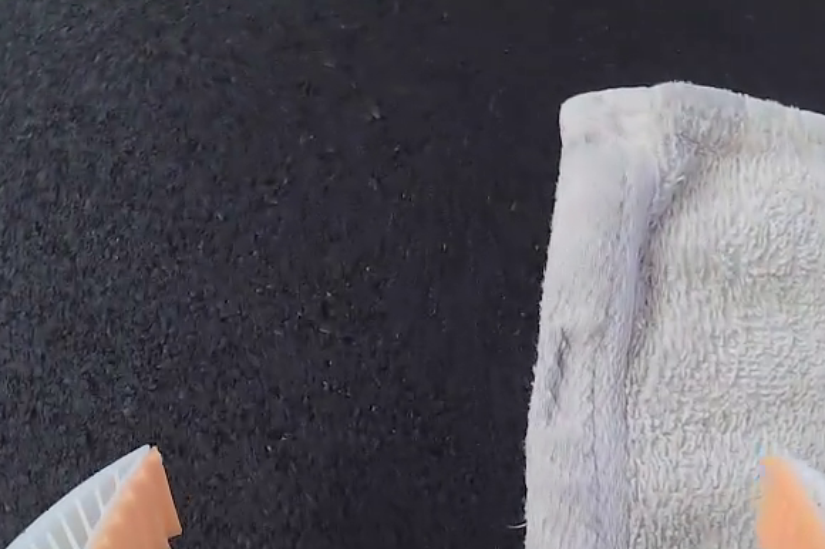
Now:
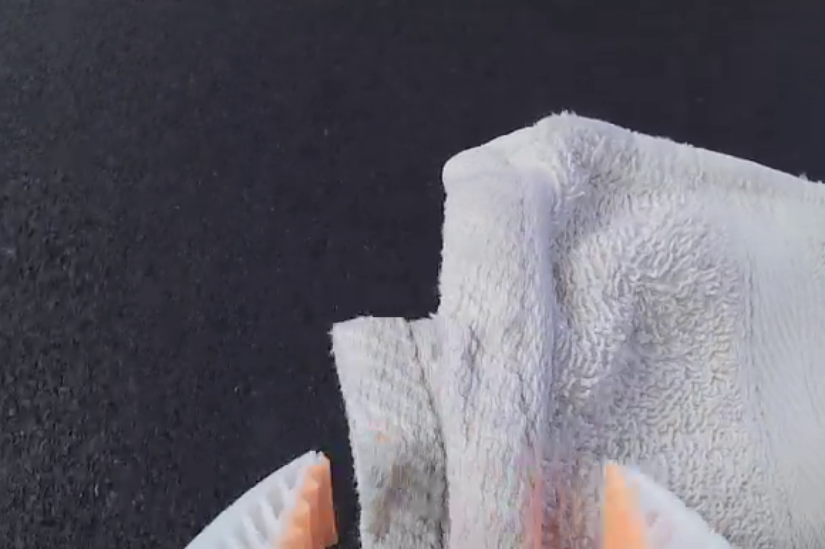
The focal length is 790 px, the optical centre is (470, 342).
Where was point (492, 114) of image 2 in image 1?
out of view
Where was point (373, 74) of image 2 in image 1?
out of view
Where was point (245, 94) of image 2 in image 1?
out of view
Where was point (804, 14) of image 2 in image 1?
out of view
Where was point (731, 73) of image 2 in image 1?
out of view
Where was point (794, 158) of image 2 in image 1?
out of view
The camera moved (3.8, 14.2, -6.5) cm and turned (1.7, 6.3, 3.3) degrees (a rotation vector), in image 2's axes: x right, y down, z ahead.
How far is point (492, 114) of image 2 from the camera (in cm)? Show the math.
Same point in image 1: out of view, so can't triangulate
Depth by eye: about 18.7 cm
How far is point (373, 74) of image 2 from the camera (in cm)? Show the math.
Same point in image 1: out of view, so can't triangulate
Depth by eye: about 18.9 cm
